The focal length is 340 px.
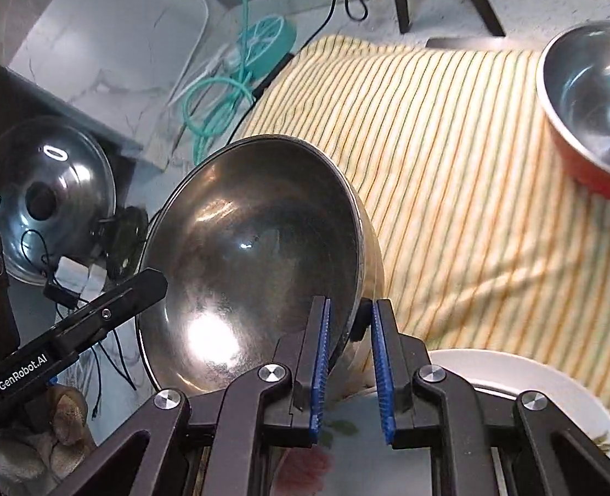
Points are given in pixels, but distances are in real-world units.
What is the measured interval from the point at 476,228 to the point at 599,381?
117 millimetres

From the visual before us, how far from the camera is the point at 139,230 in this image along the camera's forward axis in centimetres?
48.5

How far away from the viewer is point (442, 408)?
6.5 centimetres

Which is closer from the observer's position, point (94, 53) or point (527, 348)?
point (527, 348)

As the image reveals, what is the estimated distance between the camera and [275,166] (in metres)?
0.174

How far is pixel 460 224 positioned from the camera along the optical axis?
185mm

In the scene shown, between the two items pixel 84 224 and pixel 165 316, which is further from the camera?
pixel 84 224

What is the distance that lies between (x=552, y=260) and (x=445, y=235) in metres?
0.066

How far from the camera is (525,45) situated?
20.9 centimetres

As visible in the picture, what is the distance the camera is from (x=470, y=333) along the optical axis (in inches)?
6.65

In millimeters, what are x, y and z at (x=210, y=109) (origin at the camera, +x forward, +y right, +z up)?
(455, -144, 200)

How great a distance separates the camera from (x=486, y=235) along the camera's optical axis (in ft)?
0.566

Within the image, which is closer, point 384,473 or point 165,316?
point 384,473

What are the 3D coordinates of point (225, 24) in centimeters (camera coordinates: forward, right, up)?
(49.4, -15.4, 38.8)

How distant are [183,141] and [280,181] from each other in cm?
38.8

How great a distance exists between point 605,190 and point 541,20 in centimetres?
22.1

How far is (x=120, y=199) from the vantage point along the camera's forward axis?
0.584 metres
